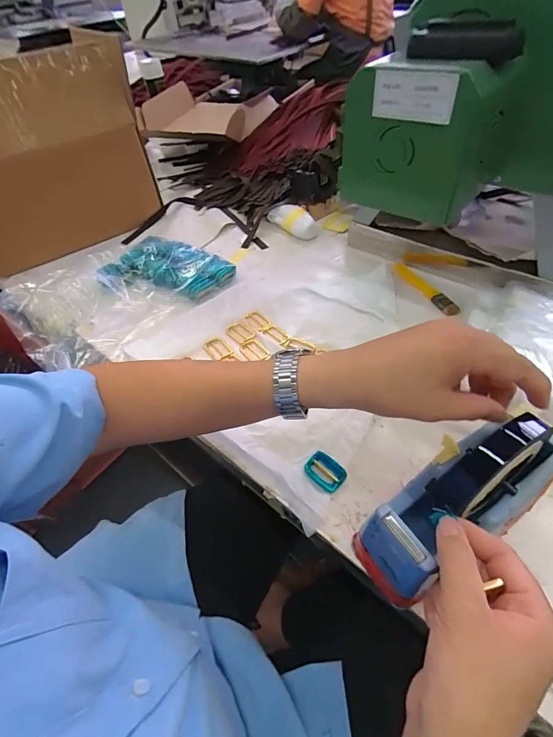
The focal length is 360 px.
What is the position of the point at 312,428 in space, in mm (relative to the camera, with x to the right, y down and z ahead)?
(45, 74, 445)

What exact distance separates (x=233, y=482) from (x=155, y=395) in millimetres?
298

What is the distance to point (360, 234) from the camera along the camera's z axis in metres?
0.683

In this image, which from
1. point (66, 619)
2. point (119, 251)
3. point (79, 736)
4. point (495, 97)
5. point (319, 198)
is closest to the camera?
point (79, 736)

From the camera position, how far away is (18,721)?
17.0cm

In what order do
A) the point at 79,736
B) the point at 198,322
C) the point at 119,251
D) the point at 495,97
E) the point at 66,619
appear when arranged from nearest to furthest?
the point at 79,736, the point at 66,619, the point at 495,97, the point at 198,322, the point at 119,251

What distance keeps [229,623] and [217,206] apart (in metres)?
0.823

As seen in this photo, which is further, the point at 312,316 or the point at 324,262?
the point at 324,262

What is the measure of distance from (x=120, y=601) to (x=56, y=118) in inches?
33.49

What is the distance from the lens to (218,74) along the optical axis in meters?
1.531

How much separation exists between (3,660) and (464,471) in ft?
1.089

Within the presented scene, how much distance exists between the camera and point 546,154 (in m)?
0.479

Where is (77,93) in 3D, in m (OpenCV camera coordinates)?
(-0.382, -0.528, 0.691)

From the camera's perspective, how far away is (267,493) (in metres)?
0.405

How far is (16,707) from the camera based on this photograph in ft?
0.564

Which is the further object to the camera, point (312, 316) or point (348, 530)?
point (312, 316)

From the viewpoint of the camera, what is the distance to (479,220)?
71.2cm

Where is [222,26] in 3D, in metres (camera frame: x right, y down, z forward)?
(-0.306, -1.930, 2.029)

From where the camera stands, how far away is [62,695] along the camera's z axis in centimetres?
19.2

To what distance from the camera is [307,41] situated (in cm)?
153.6

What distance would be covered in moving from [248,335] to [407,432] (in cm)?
27.5

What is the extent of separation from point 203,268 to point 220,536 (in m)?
0.448

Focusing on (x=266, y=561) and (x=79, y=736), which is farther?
(x=266, y=561)
